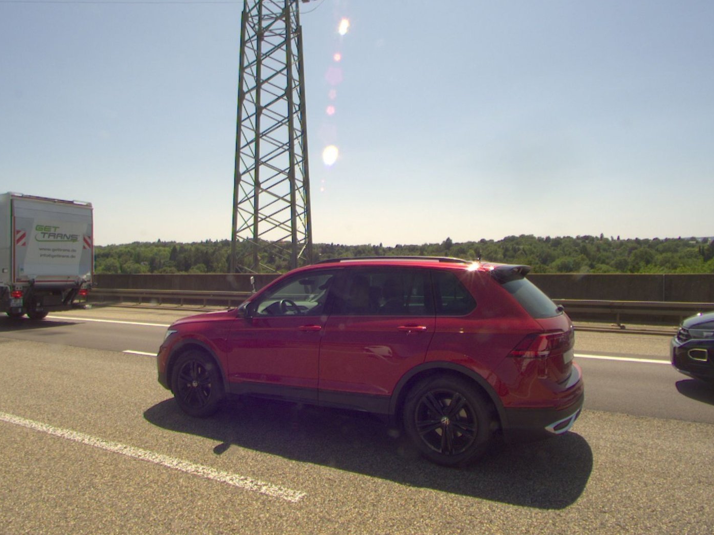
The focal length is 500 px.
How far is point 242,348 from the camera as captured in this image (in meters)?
4.81

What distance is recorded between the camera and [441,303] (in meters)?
4.15

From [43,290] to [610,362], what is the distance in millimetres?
15748

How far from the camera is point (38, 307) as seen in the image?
13.6 meters

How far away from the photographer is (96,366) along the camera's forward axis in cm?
788

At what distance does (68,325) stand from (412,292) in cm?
1301

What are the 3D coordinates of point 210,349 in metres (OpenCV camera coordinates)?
(-1.50, 0.81, 4.97)

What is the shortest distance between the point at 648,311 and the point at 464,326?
1124 cm

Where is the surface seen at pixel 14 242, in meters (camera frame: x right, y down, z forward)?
(-9.33, -0.67, 12.77)

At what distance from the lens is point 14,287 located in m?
13.0

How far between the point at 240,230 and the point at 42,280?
33440 millimetres

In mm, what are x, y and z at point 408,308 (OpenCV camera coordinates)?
(415, 323, 4190)

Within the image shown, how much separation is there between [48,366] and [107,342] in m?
2.73

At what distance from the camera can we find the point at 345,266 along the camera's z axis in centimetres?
466

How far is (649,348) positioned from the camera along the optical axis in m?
10.8

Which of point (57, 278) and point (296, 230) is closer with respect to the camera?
point (57, 278)

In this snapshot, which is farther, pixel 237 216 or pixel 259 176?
pixel 259 176

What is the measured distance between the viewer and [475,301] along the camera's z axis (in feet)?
13.5

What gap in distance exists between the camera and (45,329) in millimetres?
12807

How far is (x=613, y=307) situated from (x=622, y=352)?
12.0ft

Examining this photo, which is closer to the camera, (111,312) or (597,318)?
(597,318)

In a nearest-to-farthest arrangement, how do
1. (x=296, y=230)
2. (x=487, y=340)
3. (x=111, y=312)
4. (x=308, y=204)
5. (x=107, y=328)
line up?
1. (x=487, y=340)
2. (x=107, y=328)
3. (x=111, y=312)
4. (x=296, y=230)
5. (x=308, y=204)

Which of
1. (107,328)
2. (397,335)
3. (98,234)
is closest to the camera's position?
(397,335)
